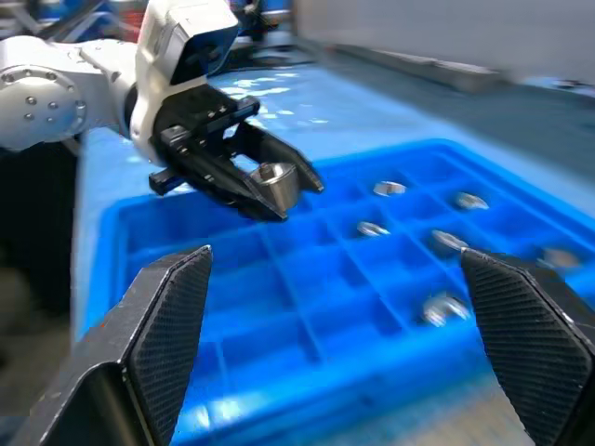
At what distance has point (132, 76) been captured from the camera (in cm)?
24.7

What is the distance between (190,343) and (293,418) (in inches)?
3.75

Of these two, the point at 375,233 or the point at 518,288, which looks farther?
the point at 375,233

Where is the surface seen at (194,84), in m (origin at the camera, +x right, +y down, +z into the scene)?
(-0.062, -0.092, 0.237)

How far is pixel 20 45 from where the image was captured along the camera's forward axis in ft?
0.777

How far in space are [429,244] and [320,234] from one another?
0.273 ft

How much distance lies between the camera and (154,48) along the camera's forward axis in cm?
21.0

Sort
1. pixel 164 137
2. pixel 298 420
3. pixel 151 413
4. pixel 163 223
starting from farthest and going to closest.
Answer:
pixel 163 223 → pixel 164 137 → pixel 298 420 → pixel 151 413

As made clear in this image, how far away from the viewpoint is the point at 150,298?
0.070 m

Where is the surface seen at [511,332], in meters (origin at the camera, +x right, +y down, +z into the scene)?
(0.049, 0.024, 0.080)

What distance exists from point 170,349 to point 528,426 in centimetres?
7.4

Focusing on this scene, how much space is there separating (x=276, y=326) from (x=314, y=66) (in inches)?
31.80

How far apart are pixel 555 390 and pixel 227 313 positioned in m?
0.198

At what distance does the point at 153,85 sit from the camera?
0.220m

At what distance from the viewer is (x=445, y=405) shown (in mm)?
194

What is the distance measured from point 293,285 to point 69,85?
20.1cm

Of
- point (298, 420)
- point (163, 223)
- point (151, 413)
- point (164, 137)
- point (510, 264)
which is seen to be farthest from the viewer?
point (163, 223)

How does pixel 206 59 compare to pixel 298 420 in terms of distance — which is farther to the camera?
pixel 206 59

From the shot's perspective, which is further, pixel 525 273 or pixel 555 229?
pixel 555 229

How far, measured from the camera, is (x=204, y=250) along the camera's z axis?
0.100m

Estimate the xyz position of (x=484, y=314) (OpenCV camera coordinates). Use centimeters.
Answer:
(5.0, 2.3, 9.2)

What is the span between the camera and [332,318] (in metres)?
0.222

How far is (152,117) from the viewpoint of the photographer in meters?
0.226
